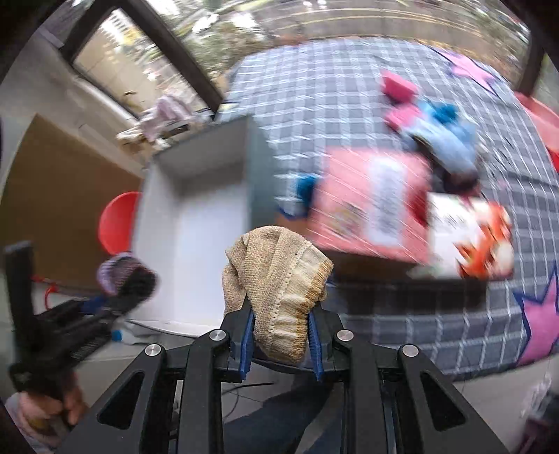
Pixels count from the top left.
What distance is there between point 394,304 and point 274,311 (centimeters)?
19.7 centimeters
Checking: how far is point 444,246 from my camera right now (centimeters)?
17.0 centimeters
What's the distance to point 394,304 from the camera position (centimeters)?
22.6 centimeters
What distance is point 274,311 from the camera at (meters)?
0.095 meters
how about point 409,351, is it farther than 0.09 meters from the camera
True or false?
False
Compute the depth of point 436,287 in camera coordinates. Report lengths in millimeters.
213 millimeters
